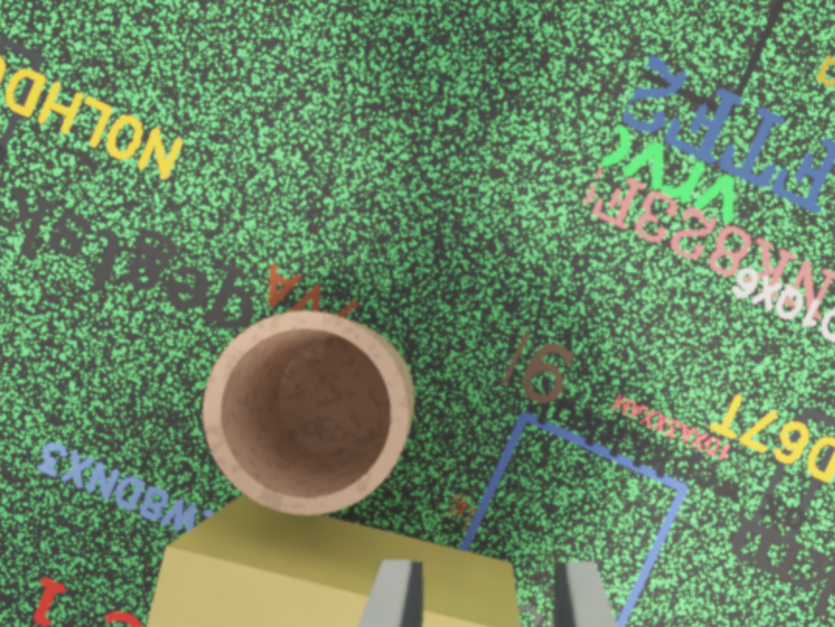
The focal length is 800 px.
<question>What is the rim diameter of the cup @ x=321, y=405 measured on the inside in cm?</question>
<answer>3.8</answer>
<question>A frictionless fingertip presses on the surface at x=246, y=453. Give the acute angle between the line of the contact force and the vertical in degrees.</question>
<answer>88</answer>
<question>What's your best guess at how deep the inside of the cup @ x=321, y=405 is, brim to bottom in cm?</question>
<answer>4.3</answer>
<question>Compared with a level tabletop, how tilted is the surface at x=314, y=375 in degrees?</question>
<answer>0</answer>
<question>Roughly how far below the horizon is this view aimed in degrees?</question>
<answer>85</answer>
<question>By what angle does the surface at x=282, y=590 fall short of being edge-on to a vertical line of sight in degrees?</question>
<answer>90</answer>
